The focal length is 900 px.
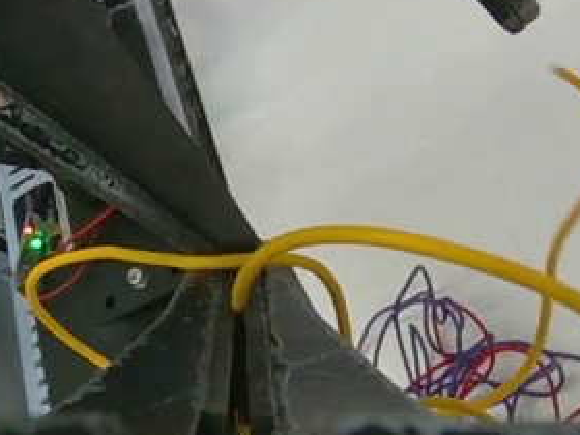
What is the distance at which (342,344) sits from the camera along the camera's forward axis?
0.098 m

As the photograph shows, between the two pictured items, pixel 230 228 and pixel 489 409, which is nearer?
pixel 230 228

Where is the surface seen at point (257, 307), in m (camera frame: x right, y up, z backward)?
(-0.004, -0.011, -0.110)

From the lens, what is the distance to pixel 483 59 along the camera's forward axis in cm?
44.6

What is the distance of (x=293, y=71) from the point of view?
490 millimetres

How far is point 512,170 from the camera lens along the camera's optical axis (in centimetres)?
41.7

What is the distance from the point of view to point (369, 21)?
0.482 m

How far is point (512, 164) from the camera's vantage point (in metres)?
0.418

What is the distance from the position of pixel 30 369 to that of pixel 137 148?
14.89 inches

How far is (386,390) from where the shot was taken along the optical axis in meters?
0.086

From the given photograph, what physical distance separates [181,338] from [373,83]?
1.249 feet

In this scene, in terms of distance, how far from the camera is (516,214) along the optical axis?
0.408 meters

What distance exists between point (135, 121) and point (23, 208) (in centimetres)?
41.5

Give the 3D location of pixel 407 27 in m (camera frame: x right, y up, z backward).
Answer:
(0.061, 0.100, -0.471)

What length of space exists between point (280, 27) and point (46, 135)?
40.2cm

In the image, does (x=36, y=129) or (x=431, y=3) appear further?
(x=431, y=3)

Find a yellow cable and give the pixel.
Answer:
(506,270)
